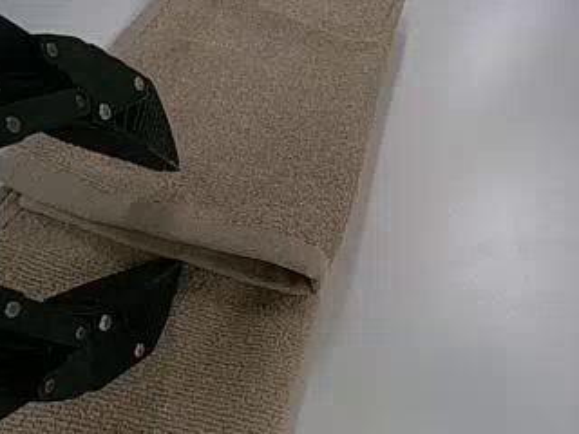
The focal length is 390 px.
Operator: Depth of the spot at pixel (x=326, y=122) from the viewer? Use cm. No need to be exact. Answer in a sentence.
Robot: Looking through the camera, the spot at pixel (x=326, y=122) is about 27 cm away.
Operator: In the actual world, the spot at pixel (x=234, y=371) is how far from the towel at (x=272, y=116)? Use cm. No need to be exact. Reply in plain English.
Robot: Straight-line distance, the spot at pixel (x=234, y=371) to the towel at (x=272, y=116): 16 cm.
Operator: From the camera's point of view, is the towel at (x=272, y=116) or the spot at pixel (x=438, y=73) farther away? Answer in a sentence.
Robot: Between the towel at (x=272, y=116) and the spot at pixel (x=438, y=73), the one that lies farther from the camera is the spot at pixel (x=438, y=73).
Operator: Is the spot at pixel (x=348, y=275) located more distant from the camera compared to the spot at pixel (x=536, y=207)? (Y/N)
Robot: N
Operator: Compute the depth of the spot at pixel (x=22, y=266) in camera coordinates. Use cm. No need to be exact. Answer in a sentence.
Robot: In this image, the depth of the spot at pixel (x=22, y=266) is roughly 20 cm.
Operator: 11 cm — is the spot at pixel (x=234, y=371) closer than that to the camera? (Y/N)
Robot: N
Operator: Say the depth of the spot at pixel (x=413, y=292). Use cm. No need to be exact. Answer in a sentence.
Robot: Looking through the camera, the spot at pixel (x=413, y=292) is about 22 cm away.
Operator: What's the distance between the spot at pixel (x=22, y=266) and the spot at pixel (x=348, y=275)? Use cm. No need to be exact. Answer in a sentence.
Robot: Between the spot at pixel (x=22, y=266) and the spot at pixel (x=348, y=275), the distance is 16 cm.
